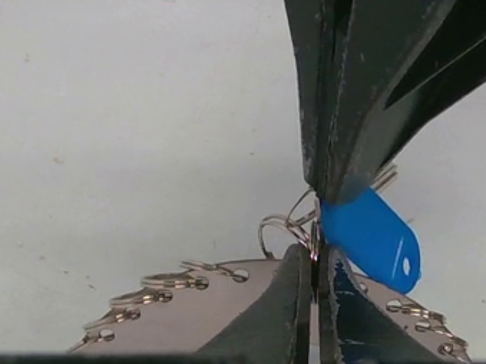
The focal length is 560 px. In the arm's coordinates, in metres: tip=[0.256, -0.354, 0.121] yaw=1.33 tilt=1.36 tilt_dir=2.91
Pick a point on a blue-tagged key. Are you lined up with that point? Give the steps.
Blue-tagged key: pixel (363, 228)
Spot straight below the gripper: (339, 347)
Gap right in the image: about 0.013 m
Gap up in the image: about 0.010 m
Image right, in the arm's axes = (cos(yaw), sin(yaw)) = (cos(1.33), sin(1.33)) = (0.238, 0.971)
Image up, in the arm's axes = (-sin(yaw), cos(yaw)) = (-0.971, 0.238)
Move = gap right * image right + gap up * image up = 0.013 * (0.238, 0.971) + 0.010 * (-0.971, 0.238) = (-0.007, 0.015) m
Goal = tip + move = (0.256, -0.354) + (-0.007, 0.015) = (0.249, -0.339) m
Length of the move = sqrt((-0.007)^2 + 0.015^2) = 0.017 m
Lined up (within 0.02 m)? 0.017 < 0.02, so yes
